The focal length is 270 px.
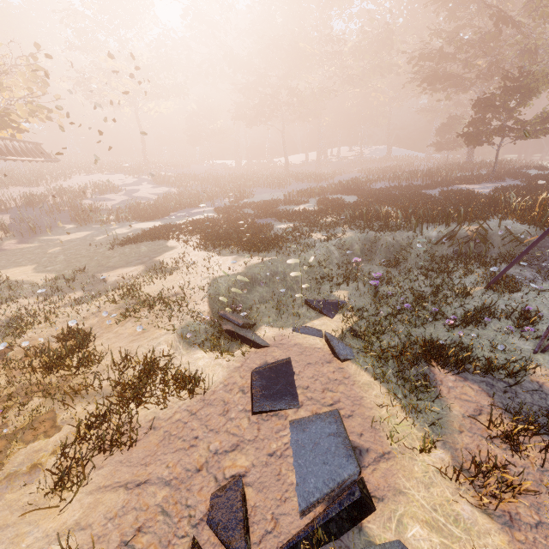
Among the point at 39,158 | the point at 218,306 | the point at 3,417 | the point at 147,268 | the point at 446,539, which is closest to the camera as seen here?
the point at 446,539

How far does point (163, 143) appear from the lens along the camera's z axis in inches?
2763

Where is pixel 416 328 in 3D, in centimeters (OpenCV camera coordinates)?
(433, 163, 837)

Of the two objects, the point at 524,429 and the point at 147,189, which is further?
the point at 147,189

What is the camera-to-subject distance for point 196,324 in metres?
9.08

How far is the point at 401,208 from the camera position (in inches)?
760

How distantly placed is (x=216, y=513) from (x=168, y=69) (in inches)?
2187

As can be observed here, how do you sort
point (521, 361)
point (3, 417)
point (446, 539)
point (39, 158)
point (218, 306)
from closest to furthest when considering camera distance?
point (446, 539), point (3, 417), point (521, 361), point (218, 306), point (39, 158)

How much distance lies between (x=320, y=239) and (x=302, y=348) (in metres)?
7.05

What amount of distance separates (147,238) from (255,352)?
14208 millimetres

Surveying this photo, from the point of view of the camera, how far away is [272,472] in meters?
4.92

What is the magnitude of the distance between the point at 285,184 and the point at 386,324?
38517 millimetres

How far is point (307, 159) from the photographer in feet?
262

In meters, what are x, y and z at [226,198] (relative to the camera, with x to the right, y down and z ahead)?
(-6.46, -10.12, 36.59)

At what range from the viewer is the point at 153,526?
4.23 metres

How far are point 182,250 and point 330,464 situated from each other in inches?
525

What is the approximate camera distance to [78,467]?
5.19 meters

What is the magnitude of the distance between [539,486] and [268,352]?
577 centimetres

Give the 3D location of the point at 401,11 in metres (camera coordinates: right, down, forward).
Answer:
(24.26, -50.08, 52.28)

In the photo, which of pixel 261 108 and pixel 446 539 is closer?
pixel 446 539

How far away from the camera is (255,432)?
18.6 ft

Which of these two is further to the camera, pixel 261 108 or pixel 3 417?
pixel 261 108

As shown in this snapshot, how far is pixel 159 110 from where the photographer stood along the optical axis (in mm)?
52125
